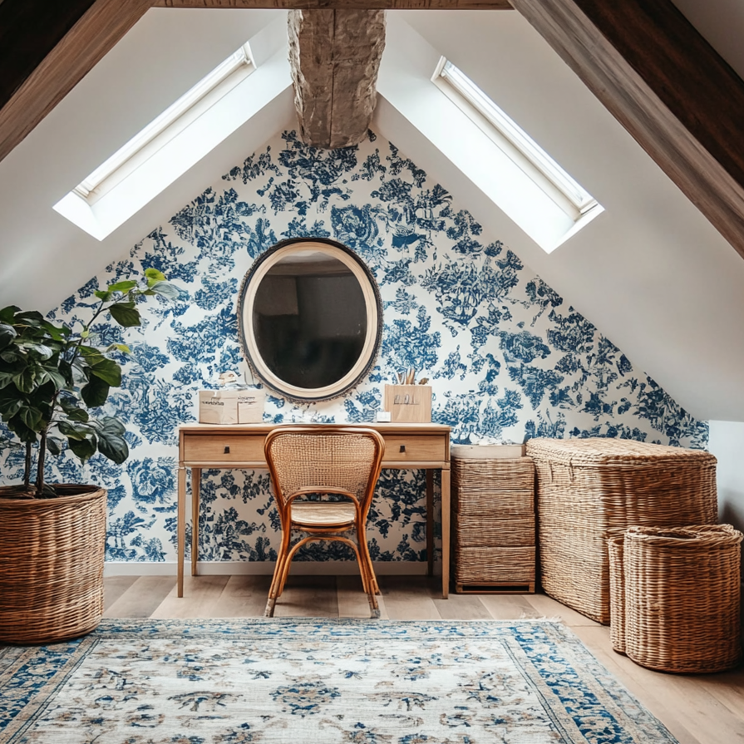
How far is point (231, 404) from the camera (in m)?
3.596
